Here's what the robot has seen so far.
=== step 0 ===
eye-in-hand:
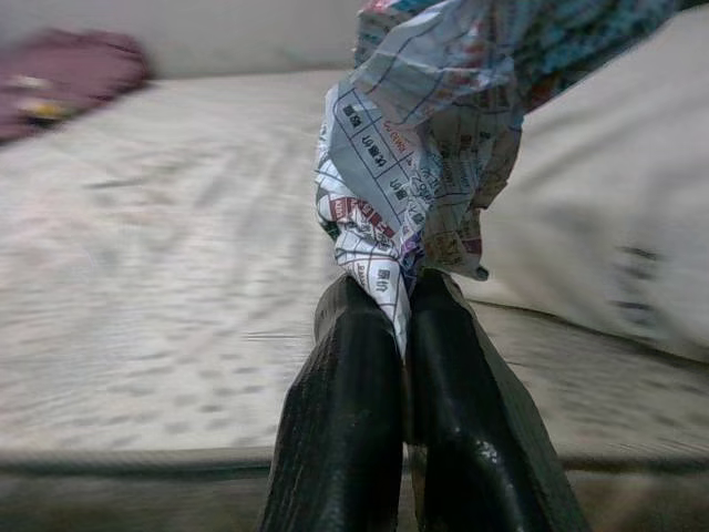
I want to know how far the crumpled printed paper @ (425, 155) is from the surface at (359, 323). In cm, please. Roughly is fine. about 3 centimetres
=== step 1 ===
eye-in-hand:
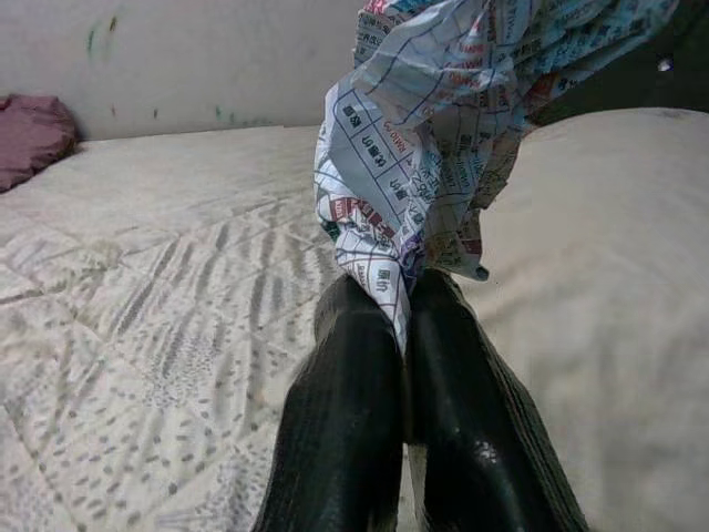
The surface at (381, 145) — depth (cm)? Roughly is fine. about 9 centimetres
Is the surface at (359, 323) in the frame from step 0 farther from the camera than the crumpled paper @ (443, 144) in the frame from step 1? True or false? false
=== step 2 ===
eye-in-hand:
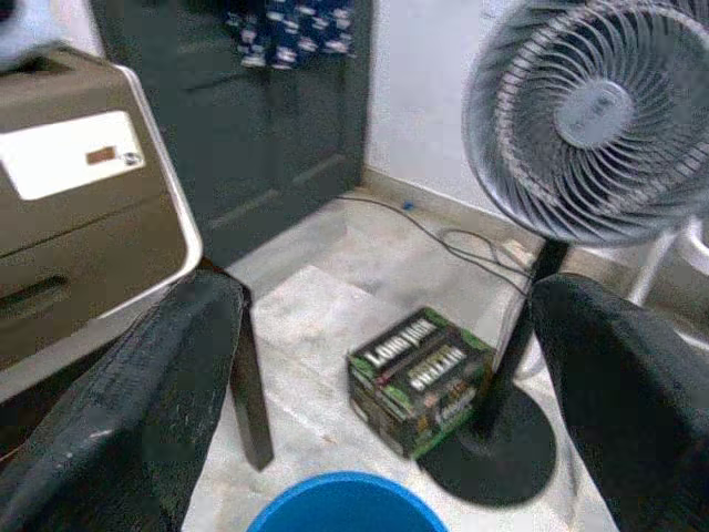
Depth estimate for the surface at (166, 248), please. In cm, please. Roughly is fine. about 44 centimetres
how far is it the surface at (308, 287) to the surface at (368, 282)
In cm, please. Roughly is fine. about 16 centimetres
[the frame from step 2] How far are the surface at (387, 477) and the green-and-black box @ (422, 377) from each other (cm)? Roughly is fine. about 20 centimetres
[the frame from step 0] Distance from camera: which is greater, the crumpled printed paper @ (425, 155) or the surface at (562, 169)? the surface at (562, 169)
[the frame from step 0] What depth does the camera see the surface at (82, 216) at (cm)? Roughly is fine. about 51 centimetres
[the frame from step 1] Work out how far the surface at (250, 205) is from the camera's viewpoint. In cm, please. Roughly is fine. about 78 centimetres
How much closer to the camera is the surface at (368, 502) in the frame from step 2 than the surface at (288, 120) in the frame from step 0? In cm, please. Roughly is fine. 27 centimetres
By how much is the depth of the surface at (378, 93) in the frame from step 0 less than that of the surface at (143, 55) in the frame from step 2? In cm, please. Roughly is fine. 78 centimetres
